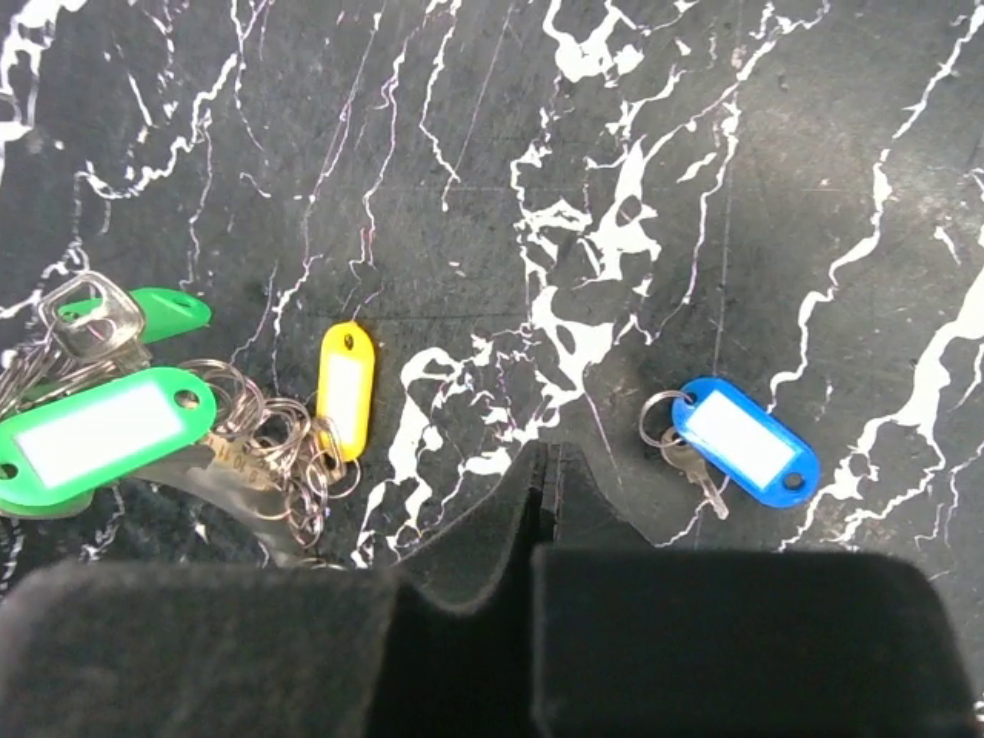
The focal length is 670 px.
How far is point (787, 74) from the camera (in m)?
0.18
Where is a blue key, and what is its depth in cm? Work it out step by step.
Position in the image: (743, 442)
Opposite edges: (684, 394), (810, 495)
Size in the image = sqrt((810 - 684)^2 + (495 - 394)^2) = 161 px
Actual size ≈ 4.7 cm
Distance = focal length * actual size / size in the image = 670 * 4.7 / 161 = 19.6 cm
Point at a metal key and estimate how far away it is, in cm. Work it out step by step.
Position in the image: (680, 454)
Opposite edges: (663, 436), (723, 500)
Size in the image = sqrt((723 - 663)^2 + (500 - 436)^2) = 88 px
Actual size ≈ 2.7 cm
Distance = focal length * actual size / size in the image = 670 * 2.7 / 88 = 20.6 cm
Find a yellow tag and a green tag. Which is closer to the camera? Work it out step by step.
Yellow tag: pixel (345, 385), depth ≈ 22.2 cm
Green tag: pixel (77, 442), depth ≈ 15.1 cm
Depths: 15.1 < 22.2
Closer: green tag
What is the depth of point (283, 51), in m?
0.21
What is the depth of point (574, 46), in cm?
18.9
